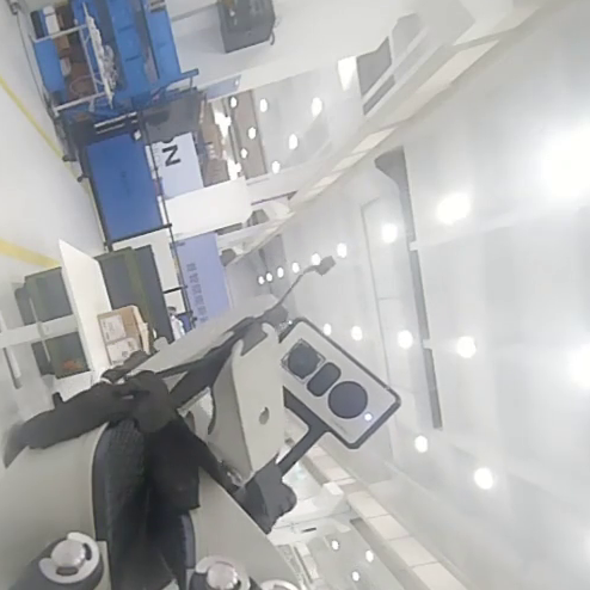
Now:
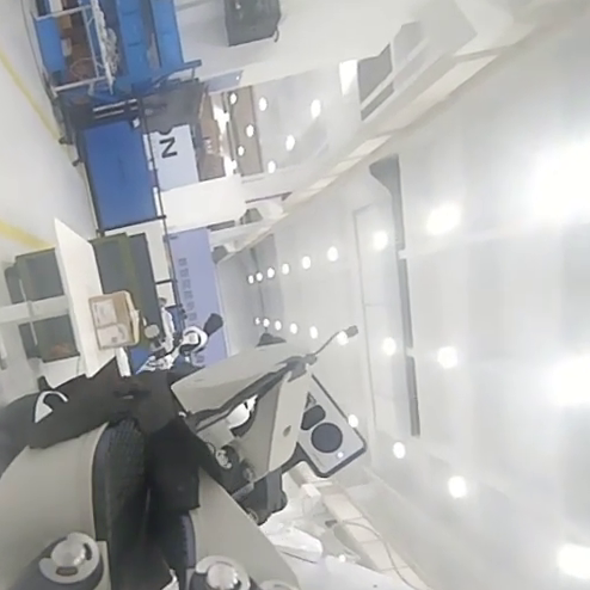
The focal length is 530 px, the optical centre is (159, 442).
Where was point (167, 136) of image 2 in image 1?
[170, 145]
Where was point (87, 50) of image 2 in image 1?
[86, 68]
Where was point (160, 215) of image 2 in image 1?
[166, 224]
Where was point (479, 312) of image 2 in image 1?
[495, 300]
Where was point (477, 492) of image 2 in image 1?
[505, 483]
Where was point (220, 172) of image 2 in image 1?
[224, 176]
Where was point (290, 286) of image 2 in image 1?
[301, 284]
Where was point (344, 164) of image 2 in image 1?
[349, 159]
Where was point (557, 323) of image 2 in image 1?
[577, 306]
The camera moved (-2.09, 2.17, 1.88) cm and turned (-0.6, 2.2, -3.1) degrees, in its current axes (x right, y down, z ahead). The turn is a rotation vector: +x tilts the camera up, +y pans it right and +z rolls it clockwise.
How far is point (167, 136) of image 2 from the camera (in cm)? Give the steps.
In image 1: (170, 145)
Lens distortion: small
With the camera's turn undone = (170, 145) rotated by (0.6, -2.2, 3.1) degrees = (166, 138)
Shift in y = 138 - 136 = 2 px, too small to triangulate
Depth ≈ 591.8 cm
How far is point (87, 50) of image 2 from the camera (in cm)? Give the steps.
In image 1: (86, 68)
Lens distortion: small
With the camera's turn undone = (86, 68) rotated by (0.6, -2.2, 3.1) degrees = (85, 54)
Shift in y = 54 - 50 = 4 px, too small to triangulate
Depth ≈ 507.5 cm
